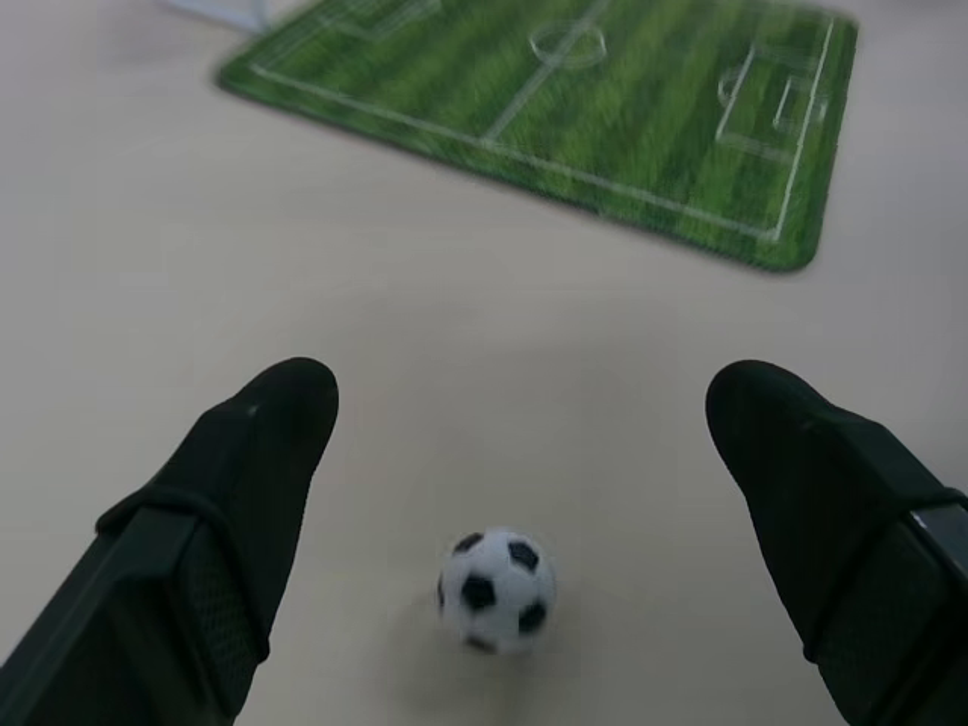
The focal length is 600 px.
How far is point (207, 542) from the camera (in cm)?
6.2
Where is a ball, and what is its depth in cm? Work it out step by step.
Pixel: (495, 586)
Edges: (474, 646), (519, 533)
Size in pixels = sqrt((519 - 474)^2 + (646 - 533)^2) = 122 px
Real size ≈ 2.2 cm
Distance = focal length * real size / size in pixels = 600 * 2.2 / 122 = 10.8 cm
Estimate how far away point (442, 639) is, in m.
0.114
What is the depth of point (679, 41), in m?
0.240
